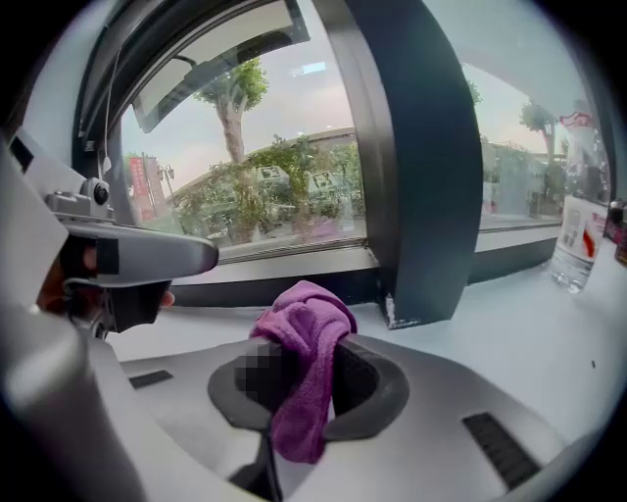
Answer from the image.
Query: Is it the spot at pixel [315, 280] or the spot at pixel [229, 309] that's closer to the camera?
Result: The nearer one is the spot at pixel [315, 280].
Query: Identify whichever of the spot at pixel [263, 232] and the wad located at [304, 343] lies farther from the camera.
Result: The spot at pixel [263, 232] is the more distant one.
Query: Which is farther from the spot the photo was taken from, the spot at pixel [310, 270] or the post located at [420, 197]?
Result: It would be the spot at pixel [310, 270].
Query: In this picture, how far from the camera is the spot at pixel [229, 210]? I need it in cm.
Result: About 25.4 centimetres.
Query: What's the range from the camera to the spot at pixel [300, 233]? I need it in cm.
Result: Close to 25.0 centimetres.
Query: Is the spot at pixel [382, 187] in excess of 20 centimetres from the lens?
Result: No.
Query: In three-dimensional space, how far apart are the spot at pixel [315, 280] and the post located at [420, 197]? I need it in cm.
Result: Best guess: 13.6 centimetres.
